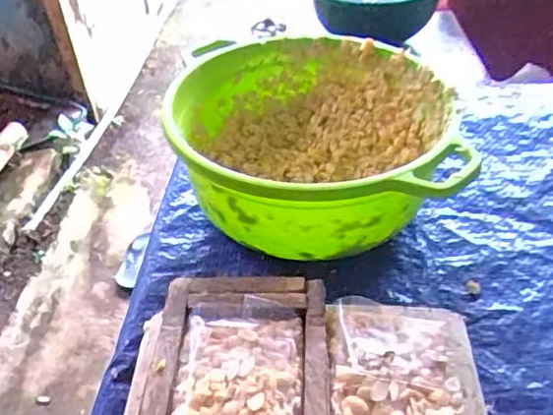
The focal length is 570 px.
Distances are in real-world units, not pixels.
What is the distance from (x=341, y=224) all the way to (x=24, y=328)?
4.181 feet

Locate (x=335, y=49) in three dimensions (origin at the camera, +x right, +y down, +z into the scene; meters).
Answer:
(0.050, -0.135, 0.487)

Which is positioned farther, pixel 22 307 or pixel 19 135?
pixel 19 135

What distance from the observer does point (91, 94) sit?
201.3cm

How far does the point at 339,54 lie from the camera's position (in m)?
0.48

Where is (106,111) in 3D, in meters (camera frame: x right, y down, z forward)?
(-0.613, -0.347, 2.055)

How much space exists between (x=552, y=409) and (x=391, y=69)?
0.27 meters

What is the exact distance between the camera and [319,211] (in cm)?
34.4

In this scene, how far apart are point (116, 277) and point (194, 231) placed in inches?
47.19

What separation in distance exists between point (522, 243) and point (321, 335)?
0.668 ft

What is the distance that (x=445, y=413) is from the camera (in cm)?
26.1

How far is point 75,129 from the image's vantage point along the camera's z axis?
1814 millimetres

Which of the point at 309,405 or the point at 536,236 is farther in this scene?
the point at 536,236

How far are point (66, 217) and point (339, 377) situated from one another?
1.59 meters

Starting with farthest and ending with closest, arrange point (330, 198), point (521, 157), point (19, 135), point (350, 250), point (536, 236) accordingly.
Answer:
point (19, 135)
point (521, 157)
point (536, 236)
point (350, 250)
point (330, 198)

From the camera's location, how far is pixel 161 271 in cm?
40.3

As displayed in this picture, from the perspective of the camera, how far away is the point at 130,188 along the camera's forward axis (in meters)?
1.84

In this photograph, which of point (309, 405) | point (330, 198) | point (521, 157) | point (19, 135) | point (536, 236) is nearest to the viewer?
point (309, 405)

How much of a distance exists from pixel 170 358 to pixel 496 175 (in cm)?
31.8

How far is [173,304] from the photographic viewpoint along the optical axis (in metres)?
0.31

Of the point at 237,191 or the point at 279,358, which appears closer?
the point at 279,358

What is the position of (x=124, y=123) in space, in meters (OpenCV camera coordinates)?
(-0.580, -0.321, 2.172)

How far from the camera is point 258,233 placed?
37.5cm
